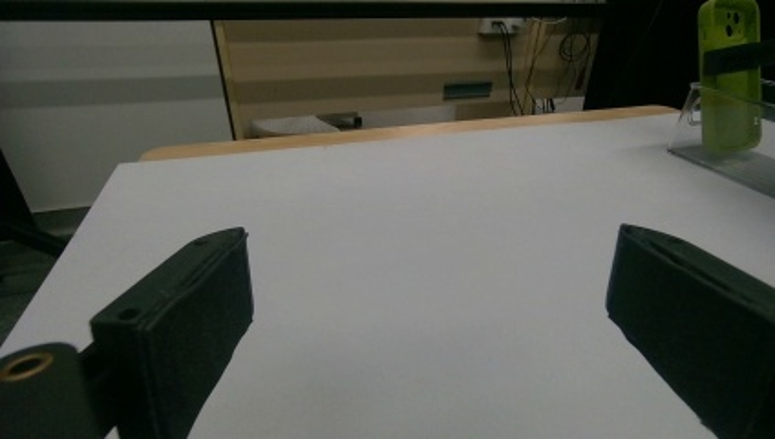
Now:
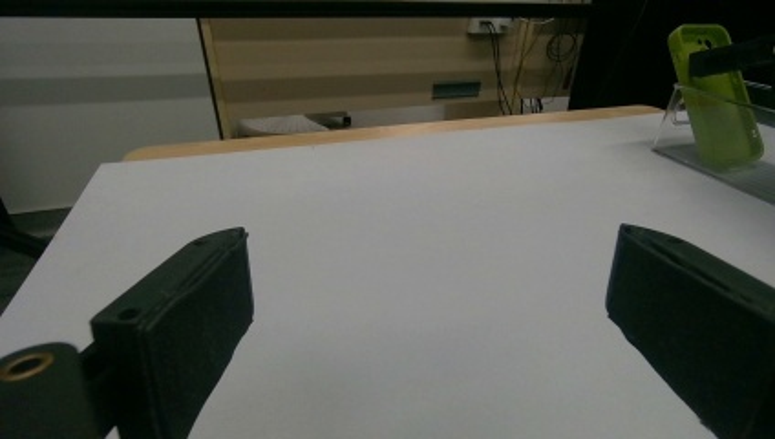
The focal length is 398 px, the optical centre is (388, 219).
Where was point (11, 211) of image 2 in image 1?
[33, 209]
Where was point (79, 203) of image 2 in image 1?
[97, 203]
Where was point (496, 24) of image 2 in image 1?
[508, 24]
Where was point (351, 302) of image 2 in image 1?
[364, 302]
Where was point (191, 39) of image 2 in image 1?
[204, 41]
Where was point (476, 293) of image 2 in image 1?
[488, 294]
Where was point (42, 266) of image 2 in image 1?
[63, 263]
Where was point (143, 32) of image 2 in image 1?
[158, 34]
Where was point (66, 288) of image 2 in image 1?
[86, 284]
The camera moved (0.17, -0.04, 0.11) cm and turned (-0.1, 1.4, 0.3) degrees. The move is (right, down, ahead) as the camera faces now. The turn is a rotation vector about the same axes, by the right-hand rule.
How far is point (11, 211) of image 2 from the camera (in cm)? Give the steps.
Match in image 1: (33, 209)
Lens distortion: small
Corrected for the turn = (33, 209) rotated by (0.1, -1.4, -0.3) degrees = (15, 210)
Disparity in x = 15 - 11 = 4 px, too small to triangulate
Estimated depth ~ 127.9 cm
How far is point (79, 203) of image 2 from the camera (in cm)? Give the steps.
Match in image 1: (97, 203)
Lens distortion: small
Corrected for the turn = (97, 203) rotated by (0.1, -1.4, -0.3) degrees = (82, 204)
Disparity in x = 82 - 79 = 3 px, too small to triangulate
Estimated depth ~ 31.5 cm
